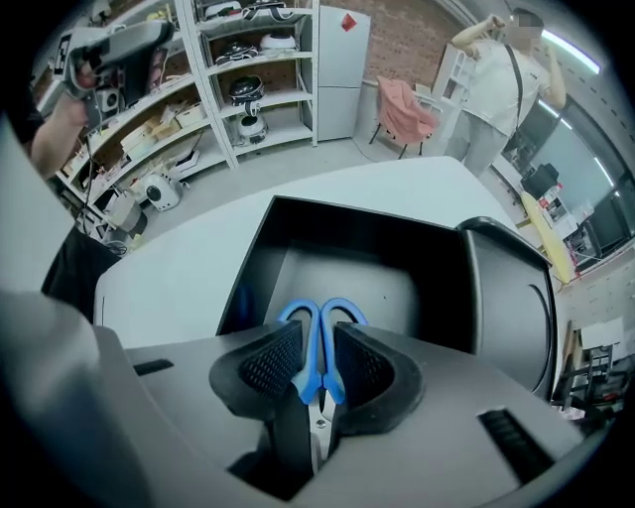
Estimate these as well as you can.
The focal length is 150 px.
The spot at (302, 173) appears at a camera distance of 5 feet.
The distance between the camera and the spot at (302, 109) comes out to 5 feet.
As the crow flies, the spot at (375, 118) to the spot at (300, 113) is 3 feet.
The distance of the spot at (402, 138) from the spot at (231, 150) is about 6 feet.
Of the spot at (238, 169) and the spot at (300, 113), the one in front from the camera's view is the spot at (238, 169).
